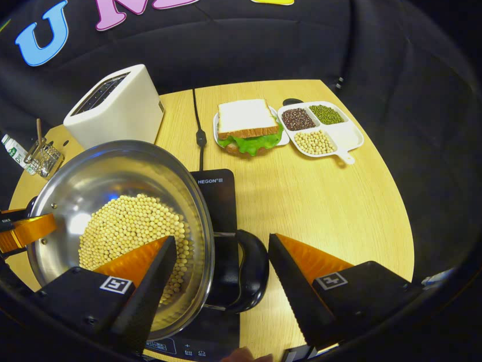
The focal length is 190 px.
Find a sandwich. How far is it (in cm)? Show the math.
Pixel: (248, 127)
Endpoints: (217, 127), (282, 127)
Size in the image = 282 - 217 = 65 px
True size: about 11.1 cm
Distance from the camera = focal length * true size / size in the image = 190 * 11.1 / 65 = 32.4 cm
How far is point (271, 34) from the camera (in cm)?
48.4
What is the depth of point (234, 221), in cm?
20.5
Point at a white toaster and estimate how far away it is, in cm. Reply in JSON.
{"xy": [117, 112], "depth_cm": 26.1}
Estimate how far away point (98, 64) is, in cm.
49.7
